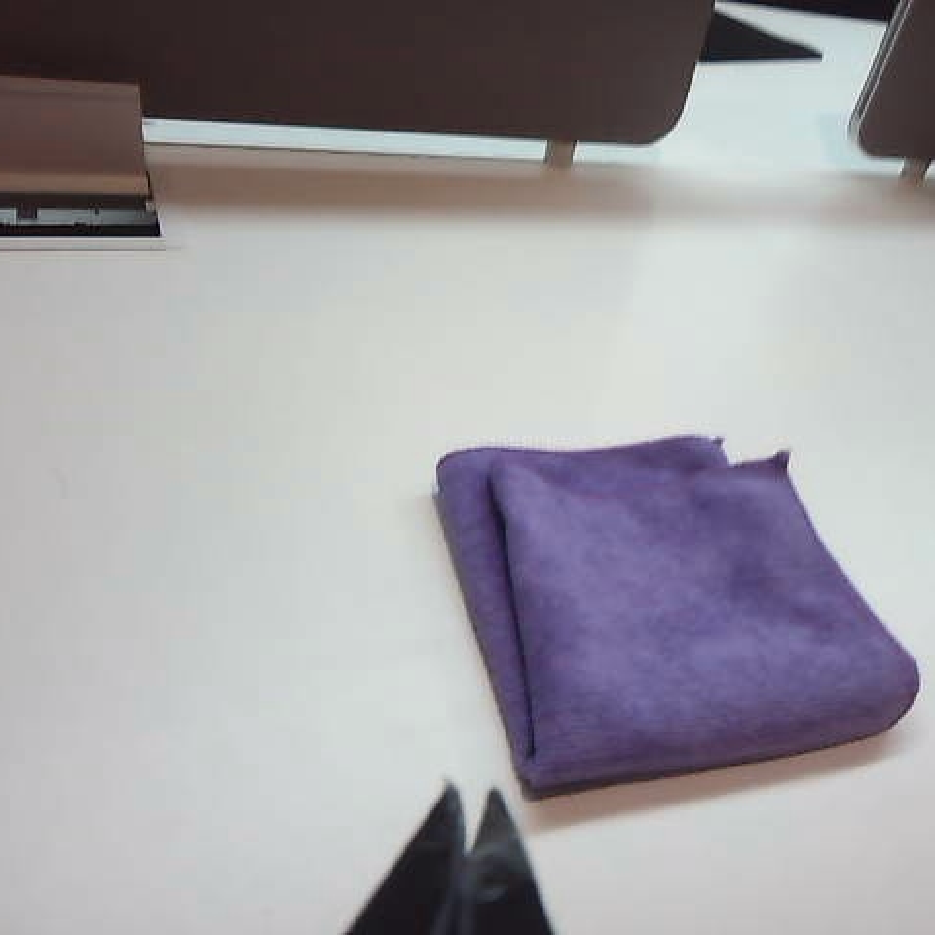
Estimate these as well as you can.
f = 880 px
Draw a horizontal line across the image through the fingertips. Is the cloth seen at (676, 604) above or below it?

Above.

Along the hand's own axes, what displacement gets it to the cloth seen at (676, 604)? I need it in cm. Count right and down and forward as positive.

5.4, 13.5, 21.3

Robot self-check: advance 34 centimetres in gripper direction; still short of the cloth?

No.

